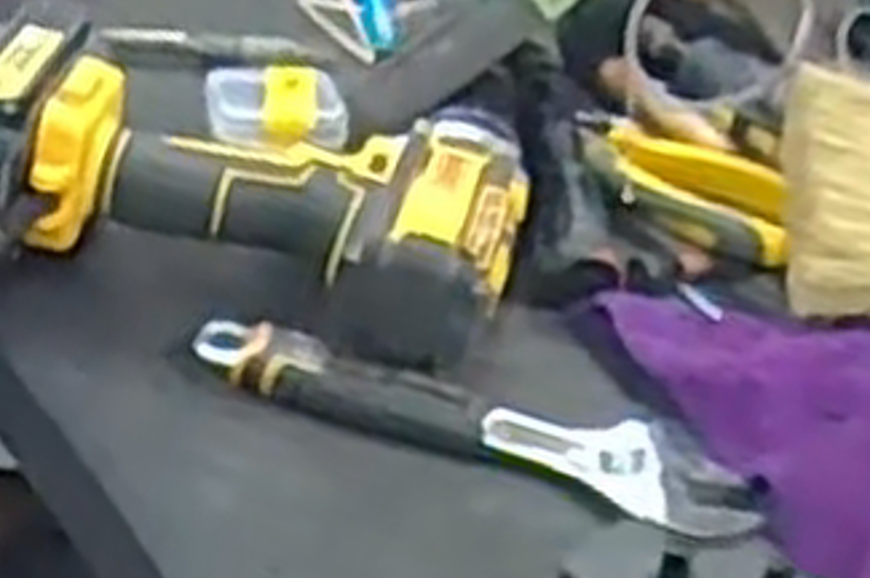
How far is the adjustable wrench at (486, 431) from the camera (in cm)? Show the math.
Edges: (205, 324), (768, 516)
Physical size across the view ≈ 21.0 cm
Apparent size = √((768 - 205)² + (516 - 324)²) = 595 px
Focal length ≈ 1970 px
Depth = focal length × physical size / apparent size = 1970 × 21.0 / 595 = 69.5 cm
